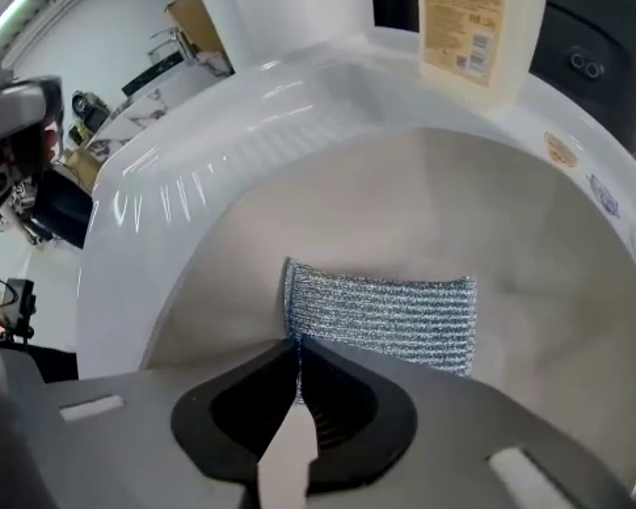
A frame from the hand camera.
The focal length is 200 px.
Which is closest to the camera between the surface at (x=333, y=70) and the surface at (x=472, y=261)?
the surface at (x=472, y=261)
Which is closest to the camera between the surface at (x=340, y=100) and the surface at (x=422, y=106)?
the surface at (x=422, y=106)
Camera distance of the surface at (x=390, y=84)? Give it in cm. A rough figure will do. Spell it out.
eighteen centimetres
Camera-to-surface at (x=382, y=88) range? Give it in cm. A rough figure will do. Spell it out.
nineteen centimetres
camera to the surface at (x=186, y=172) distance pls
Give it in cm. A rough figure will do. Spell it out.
eighteen centimetres
